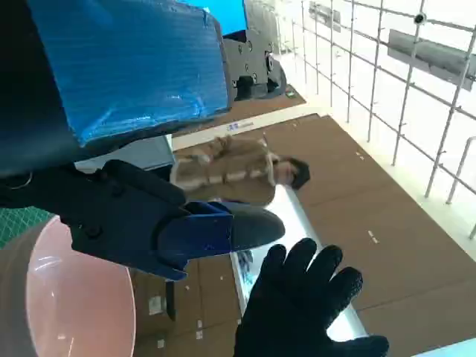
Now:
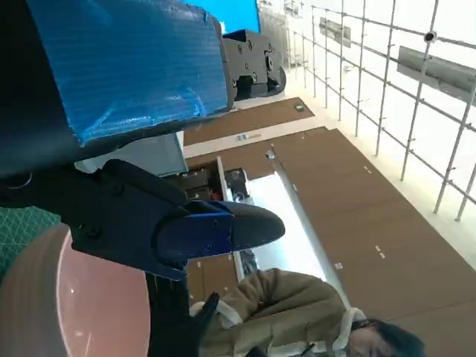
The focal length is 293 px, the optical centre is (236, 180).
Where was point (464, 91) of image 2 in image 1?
[454, 73]
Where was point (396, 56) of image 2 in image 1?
[387, 40]
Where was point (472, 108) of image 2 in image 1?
[462, 91]
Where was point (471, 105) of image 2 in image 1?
[461, 88]
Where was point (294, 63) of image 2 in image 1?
[284, 50]
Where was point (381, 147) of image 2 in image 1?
[373, 133]
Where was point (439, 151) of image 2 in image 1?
[429, 135]
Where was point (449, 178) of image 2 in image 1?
[440, 162]
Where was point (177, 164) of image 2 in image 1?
[165, 157]
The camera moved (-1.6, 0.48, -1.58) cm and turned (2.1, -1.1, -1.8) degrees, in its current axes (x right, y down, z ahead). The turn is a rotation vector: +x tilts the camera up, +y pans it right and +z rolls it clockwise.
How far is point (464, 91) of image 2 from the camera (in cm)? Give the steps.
Same point in image 1: (454, 73)
Lens distortion: small
With the camera's turn undone = (454, 73) rotated by (-2.1, 1.1, 1.8) degrees = (463, 91)
Parallax in x = 463 − 464 = -1 px, too small to triangulate
Depth by eye ≈ 240.1 cm
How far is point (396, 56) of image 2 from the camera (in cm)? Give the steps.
Same point in image 1: (387, 40)
Lens distortion: small
With the camera's turn undone = (387, 40) rotated by (-2.1, 1.1, 1.8) degrees = (396, 56)
Parallax in x = 396 − 396 = 0 px, too small to triangulate
Depth by eye ≈ 304.8 cm
